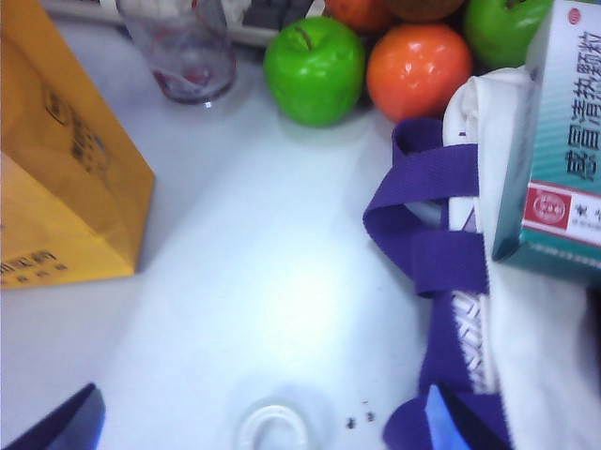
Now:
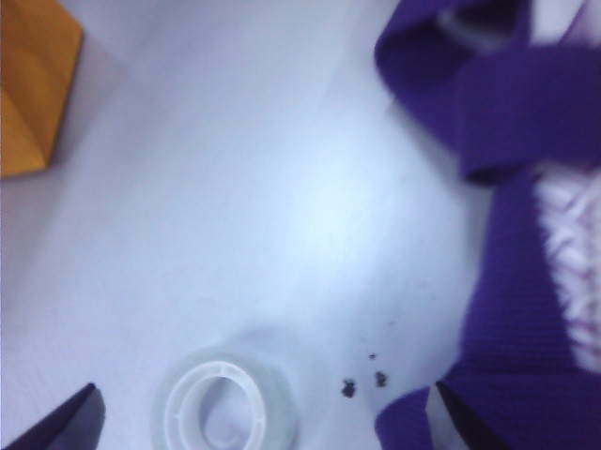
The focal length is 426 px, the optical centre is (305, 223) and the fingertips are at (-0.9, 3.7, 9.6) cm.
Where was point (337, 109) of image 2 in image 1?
[336, 241]
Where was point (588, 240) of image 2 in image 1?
[477, 329]
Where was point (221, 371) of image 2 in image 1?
[273, 413]
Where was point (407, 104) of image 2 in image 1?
[382, 245]
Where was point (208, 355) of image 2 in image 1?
[265, 403]
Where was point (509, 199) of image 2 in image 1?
[441, 306]
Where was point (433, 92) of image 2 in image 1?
[398, 241]
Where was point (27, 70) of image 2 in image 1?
[130, 210]
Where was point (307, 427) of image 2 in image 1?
[326, 448]
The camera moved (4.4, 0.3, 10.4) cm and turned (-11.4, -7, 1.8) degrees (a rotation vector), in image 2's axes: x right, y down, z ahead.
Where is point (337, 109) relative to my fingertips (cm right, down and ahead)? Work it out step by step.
Same point in image 1: (336, 241)
Lens distortion: small
Corrected for the turn = (336, 241) rotated by (11.4, 7, -1.8) degrees = (389, 153)
Disparity in x = 389 - 337 = 52 px
Pixels from centre = 389 - 305 = 84 px
Depth = (focal length * move right - pixels from centre * move ahead) / disparity = (426 * 4.4 - 84 * 10.4) / 52 = (1874.4 - 873.6) / 52 = 1000.8 / 52 = 19.2 cm
Right of the camera = (x - centre x) * depth / focal length = (337 - 305) * 19.2 / 426 = 1.4 cm
Down from the camera = (y - centre y) * depth / focal length = (109 - 223) * 19.2 / 426 = -5.1 cm
From the fingertips = (right, down, depth) - fingertips = (1.4, -5.1, 19.2) - (-0.9, 3.7, 9.6) = (2.3, -8.8, 9.6) cm
If I closed now, would that point be between the fingertips? no
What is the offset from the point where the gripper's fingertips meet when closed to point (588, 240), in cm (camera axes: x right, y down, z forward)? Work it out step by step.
Same point in image 1: (477, 329)
Lens distortion: small
Corrected for the turn = (477, 329) rotated by (11.4, 7, -1.8) degrees = (537, 239)
Disparity in x = 537 - 588 = -51 px
Pixels from centre = 537 - 305 = 232 px
Depth = (focal length * move right - pixels from centre * move ahead) / disparity = (426 * 4.4 - 232 * 10.4) / (-51) = (1874.4 - 2412.8) / (-51) = -538.4 / (-51) = 10.6 cm
Right of the camera = (x - centre x) * depth / focal length = (588 - 305) * 10.6 / 426 = 7.0 cm
Down from the camera = (y - centre y) * depth / focal length = (240 - 223) * 10.6 / 426 = 0.4 cm
From the fingertips = (right, down, depth) - fingertips = (7.0, 0.4, 10.6) - (-0.9, 3.7, 9.6) = (7.9, -3.3, 1.0) cm
If I closed now, would that point be between the fingertips? no
